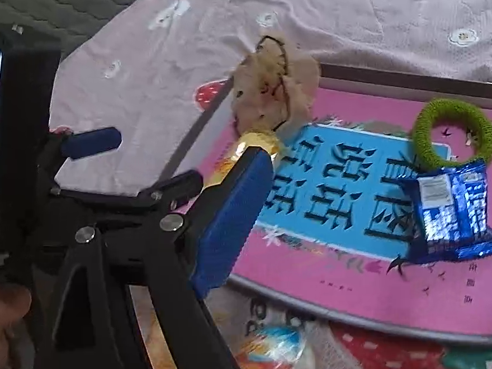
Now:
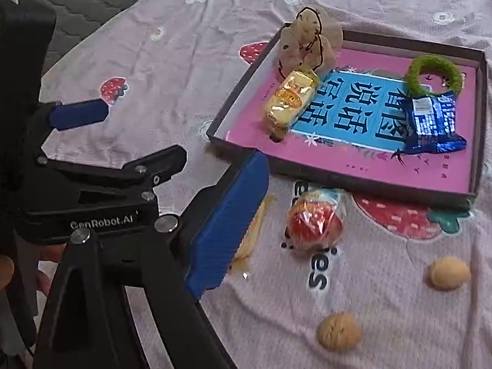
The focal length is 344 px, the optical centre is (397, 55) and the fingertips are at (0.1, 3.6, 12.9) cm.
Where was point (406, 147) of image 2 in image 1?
[411, 254]
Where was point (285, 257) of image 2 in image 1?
out of view
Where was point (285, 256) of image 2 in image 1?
out of view
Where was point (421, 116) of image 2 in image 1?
[433, 209]
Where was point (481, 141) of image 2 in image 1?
out of view
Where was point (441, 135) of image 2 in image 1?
[465, 238]
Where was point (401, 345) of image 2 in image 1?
out of view
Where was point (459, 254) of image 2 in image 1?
out of view
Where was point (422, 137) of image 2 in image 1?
[436, 244]
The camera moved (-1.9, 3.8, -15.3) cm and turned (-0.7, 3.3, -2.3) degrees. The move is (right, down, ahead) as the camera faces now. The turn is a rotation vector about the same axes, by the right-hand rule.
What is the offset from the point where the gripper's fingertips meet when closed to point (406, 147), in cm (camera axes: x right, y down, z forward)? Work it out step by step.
Same point in image 1: (411, 254)
Lens distortion: too large to triangulate
Estimated depth ≈ 37.4 cm
Right of the camera ≈ 1.0 cm
Down from the camera ≈ 10.3 cm
From the fingertips = (right, down, depth) - fingertips = (1.0, 10.3, 37.4) - (0.1, 3.6, 12.9) = (0.9, 6.7, 24.5) cm
Between the fingers? no
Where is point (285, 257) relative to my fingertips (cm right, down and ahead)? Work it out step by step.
Same point in image 1: out of view, so can't triangulate
Estimated depth ≈ 26.4 cm
Right of the camera ≈ -10.3 cm
Down from the camera ≈ 18.6 cm
From the fingertips = (right, down, depth) - fingertips = (-10.3, 18.6, 26.4) - (0.1, 3.6, 12.9) = (-10.4, 15.0, 13.5) cm
Between the fingers? no
